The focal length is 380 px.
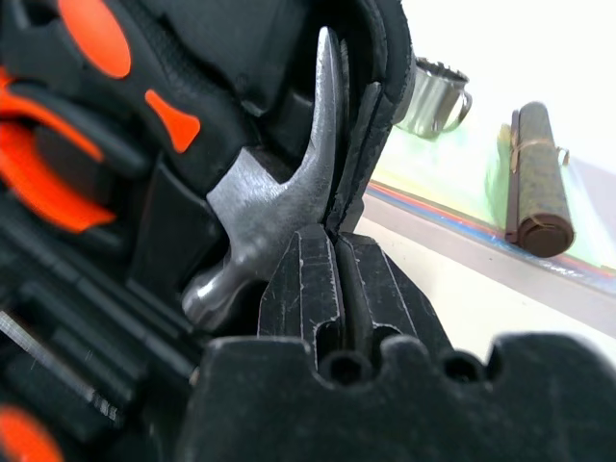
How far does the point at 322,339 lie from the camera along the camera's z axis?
0.07 metres

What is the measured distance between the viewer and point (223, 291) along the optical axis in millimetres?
133

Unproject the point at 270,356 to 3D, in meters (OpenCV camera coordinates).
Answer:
(-0.005, 0.020, 0.061)

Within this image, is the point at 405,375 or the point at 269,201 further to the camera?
the point at 269,201

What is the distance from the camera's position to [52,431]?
0.430 ft

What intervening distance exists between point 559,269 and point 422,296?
0.28 m

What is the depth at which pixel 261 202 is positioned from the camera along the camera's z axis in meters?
0.11

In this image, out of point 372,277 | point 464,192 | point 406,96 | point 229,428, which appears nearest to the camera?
point 229,428

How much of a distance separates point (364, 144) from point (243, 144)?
37 mm

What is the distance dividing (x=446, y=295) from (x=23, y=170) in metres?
0.24

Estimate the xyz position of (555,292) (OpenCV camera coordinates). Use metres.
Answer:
(0.183, 0.046, 0.279)

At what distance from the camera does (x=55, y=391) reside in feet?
0.45

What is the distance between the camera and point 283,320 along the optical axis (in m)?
0.07

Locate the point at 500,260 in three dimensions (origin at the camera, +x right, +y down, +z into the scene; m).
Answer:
(0.149, 0.024, 0.293)

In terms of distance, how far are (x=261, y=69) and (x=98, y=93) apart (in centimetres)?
6.2

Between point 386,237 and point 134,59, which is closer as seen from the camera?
point 134,59

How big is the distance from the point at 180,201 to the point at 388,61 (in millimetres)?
80

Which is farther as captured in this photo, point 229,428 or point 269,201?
point 269,201

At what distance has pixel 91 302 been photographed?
156 millimetres

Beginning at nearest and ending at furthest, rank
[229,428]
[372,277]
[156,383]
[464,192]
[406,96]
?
[229,428] → [372,277] → [406,96] → [156,383] → [464,192]

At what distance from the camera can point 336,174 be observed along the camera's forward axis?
0.353ft

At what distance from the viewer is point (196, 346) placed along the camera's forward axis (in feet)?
0.49

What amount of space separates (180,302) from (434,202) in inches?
9.25
